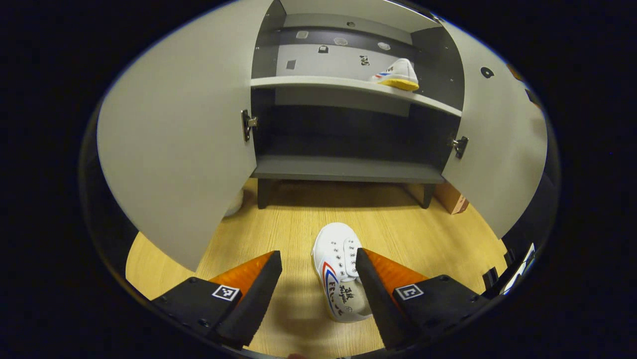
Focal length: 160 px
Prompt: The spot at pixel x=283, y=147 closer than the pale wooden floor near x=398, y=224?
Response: No

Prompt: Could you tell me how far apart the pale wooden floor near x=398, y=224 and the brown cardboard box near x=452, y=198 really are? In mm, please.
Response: 240 millimeters

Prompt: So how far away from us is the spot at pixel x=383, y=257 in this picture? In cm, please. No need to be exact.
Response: 12 centimeters

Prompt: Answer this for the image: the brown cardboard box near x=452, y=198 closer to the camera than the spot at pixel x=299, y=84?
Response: No

